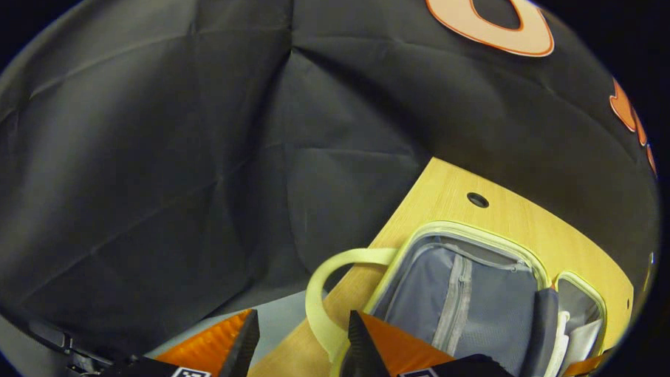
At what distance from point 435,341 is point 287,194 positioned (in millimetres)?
669

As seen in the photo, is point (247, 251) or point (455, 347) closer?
point (455, 347)

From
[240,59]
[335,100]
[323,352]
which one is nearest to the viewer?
[323,352]

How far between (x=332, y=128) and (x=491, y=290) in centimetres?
60.6

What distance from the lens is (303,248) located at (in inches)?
34.34

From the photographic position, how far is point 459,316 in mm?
235

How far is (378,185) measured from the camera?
0.724 metres

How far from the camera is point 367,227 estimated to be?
77.9 cm

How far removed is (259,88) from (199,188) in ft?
1.090

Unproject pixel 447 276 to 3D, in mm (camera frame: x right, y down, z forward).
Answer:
(166, 135, 291)

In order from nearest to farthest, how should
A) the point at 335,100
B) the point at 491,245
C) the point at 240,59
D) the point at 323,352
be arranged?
the point at 323,352 < the point at 491,245 < the point at 240,59 < the point at 335,100

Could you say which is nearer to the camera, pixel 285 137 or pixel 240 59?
pixel 240 59

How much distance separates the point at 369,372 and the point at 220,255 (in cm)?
69.4

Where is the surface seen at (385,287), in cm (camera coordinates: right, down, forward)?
(6.1, 12.3, 24.0)

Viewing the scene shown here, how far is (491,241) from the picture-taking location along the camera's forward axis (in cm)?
30.8

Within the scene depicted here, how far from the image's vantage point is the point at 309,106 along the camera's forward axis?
0.662 meters

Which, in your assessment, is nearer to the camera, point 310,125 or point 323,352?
point 323,352

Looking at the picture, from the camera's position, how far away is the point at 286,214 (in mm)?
806

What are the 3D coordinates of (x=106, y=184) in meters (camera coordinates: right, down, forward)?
(-0.463, -0.032, 0.315)

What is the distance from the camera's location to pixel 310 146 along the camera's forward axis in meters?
0.713

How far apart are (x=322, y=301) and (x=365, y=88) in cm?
60.6

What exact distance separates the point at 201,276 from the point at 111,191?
1.380ft

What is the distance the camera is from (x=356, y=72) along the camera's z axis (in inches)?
23.22
